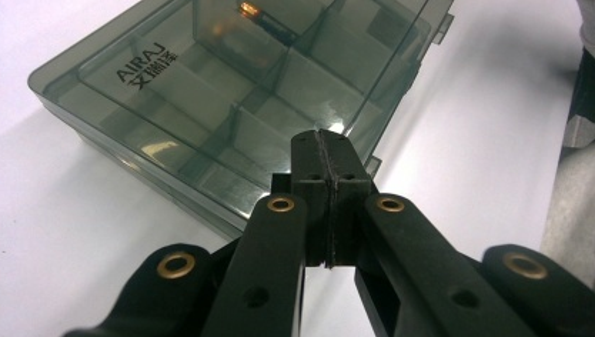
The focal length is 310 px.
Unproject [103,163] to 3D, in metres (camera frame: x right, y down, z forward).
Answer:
(-0.103, -0.003, 0.163)

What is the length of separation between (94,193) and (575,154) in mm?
381

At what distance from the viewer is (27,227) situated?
14.3 cm

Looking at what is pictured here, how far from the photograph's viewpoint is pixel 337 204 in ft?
0.276

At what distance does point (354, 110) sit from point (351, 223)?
0.106 meters

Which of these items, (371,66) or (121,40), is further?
(371,66)

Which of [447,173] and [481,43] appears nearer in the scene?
[447,173]

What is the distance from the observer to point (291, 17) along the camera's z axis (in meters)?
0.209

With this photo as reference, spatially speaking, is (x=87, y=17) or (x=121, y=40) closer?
(x=121, y=40)

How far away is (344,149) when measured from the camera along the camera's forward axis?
0.103m

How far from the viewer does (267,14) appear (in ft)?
0.691

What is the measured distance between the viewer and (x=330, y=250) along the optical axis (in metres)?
0.088

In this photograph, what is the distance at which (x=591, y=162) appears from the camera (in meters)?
0.278

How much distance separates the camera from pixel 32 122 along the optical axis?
0.528 ft

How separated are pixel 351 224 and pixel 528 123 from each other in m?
0.284

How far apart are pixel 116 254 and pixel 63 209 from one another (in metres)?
0.035

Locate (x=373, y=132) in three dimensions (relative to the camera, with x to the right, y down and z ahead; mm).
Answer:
(43, -20, 174)
